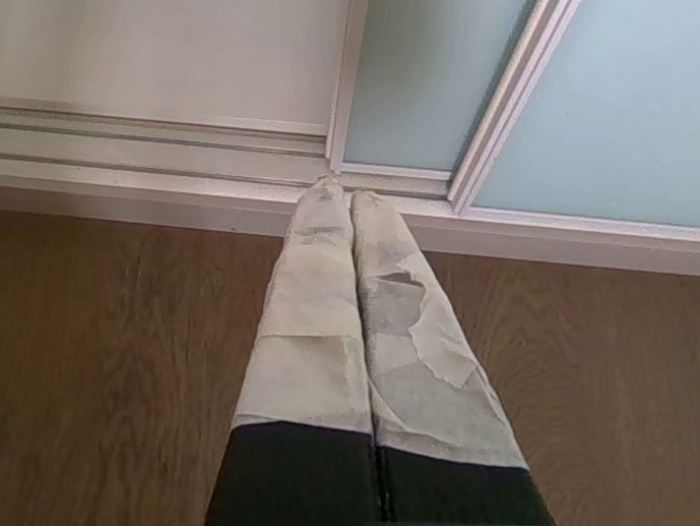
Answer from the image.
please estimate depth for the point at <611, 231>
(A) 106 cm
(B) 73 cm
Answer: B
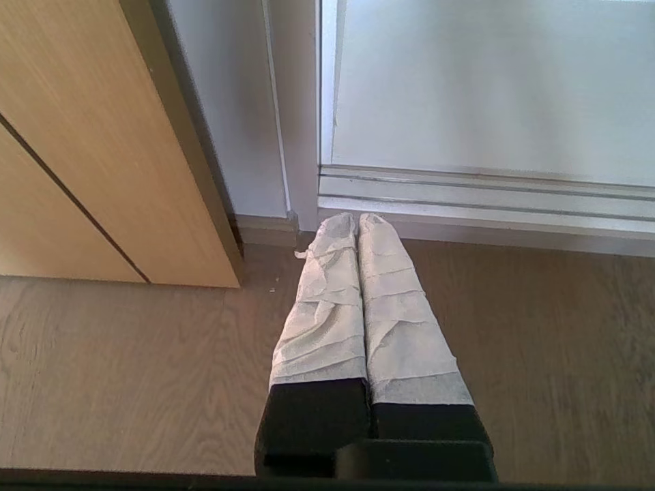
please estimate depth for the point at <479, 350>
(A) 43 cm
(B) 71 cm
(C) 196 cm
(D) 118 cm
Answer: B
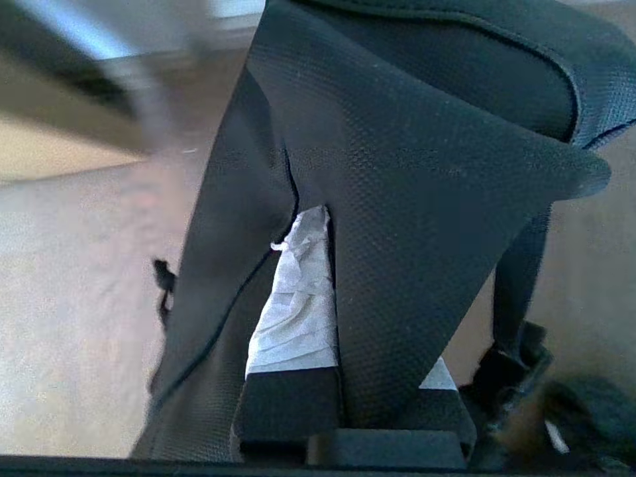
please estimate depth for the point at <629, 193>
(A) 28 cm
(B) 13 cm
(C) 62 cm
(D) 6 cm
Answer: C
